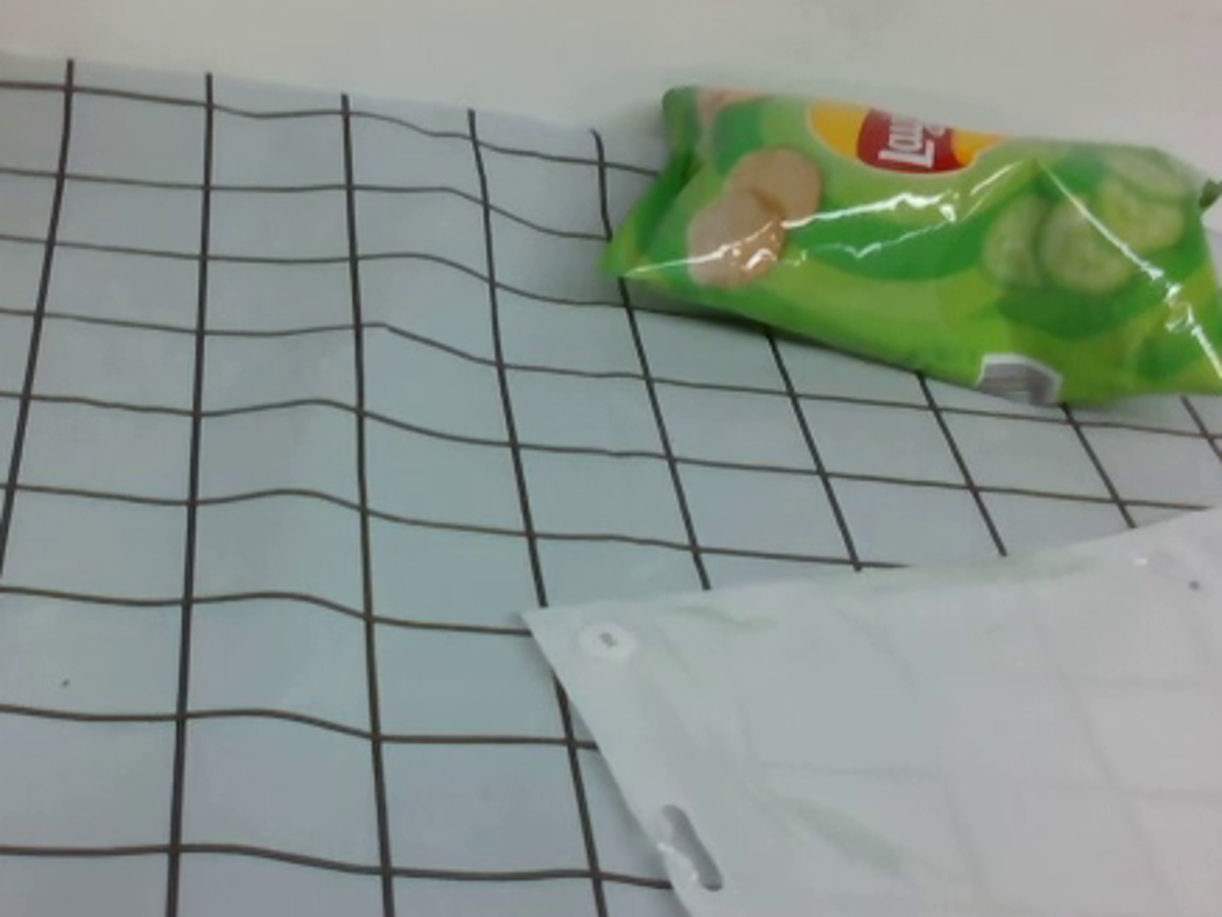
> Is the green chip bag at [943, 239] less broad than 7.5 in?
yes
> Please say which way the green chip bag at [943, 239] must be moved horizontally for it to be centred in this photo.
left
